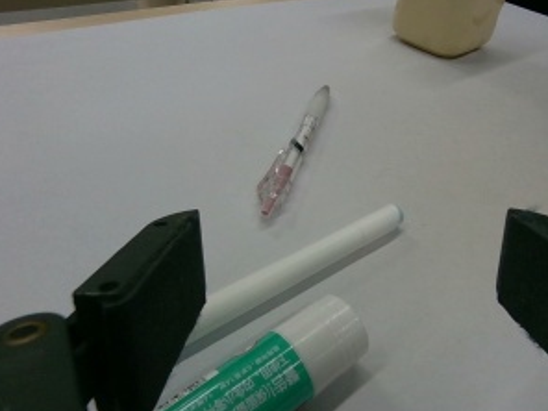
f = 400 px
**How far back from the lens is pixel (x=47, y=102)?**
Around 28.5 cm.

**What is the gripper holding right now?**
The gripper doesn't appear to be holding anything.

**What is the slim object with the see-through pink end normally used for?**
Writing

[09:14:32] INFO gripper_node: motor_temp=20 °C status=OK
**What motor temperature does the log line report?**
The log line reports a motor temperature of 20 °C.

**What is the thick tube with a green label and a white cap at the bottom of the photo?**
It looks like a glue stick.

